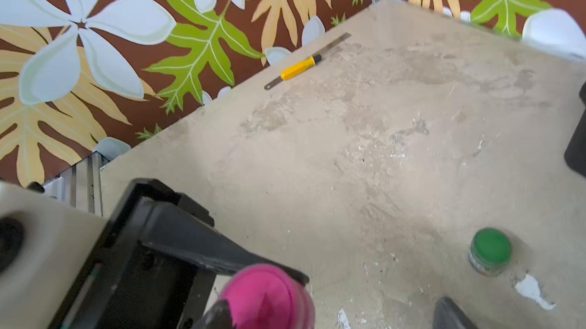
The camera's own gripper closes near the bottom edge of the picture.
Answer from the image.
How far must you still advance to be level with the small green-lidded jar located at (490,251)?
5.2 in
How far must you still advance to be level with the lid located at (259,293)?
0.4 in
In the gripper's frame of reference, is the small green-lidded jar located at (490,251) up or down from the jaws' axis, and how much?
4.0 in down
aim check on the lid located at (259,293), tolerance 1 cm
no
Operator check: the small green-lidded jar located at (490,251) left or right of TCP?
right
